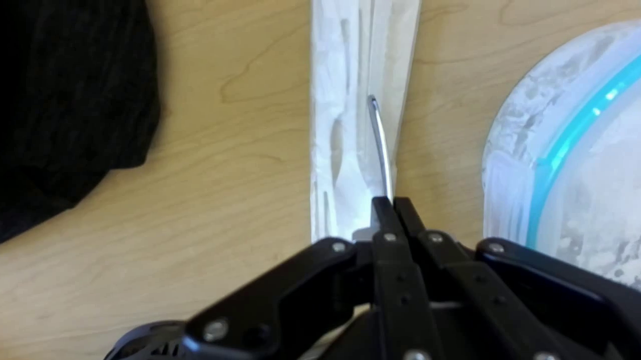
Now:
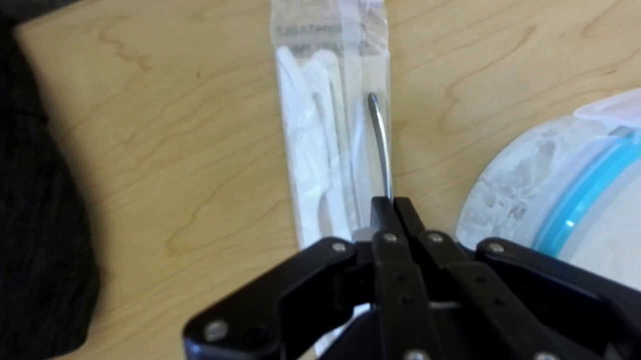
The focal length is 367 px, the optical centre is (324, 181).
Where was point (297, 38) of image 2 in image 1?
out of view
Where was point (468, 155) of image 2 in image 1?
[525, 51]
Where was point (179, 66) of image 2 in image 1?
out of view
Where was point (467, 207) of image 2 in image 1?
[511, 103]
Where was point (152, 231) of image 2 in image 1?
[208, 76]
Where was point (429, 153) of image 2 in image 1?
[485, 42]
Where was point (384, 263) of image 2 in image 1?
on the gripper
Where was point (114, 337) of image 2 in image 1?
[167, 169]
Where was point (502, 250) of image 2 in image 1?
on the gripper
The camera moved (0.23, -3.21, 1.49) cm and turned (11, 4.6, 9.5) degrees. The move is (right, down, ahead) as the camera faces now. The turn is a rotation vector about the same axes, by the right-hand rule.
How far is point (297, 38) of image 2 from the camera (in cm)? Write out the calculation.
Same point in image 1: out of view, so can't triangulate
Estimated depth ≈ 17.1 cm
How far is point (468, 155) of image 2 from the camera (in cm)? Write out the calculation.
Same point in image 1: (525, 51)
Lens distortion: small
With the camera's turn undone = (525, 51) rotated by (-11, -4.6, -9.5) degrees = (463, 103)
Parallax in y = 103 − 155 = -52 px
Pixels from centre = 103 − 181 = -78 px
Depth = (focal length × move down − pixels from centre × move ahead) ÷ parallax = (367 × (-3.21) − (-78) × 1.49) ÷ (-52) = (-1178.07 − (-116.22)) ÷ (-52) = -1061.85 ÷ (-52) = 20.4 cm
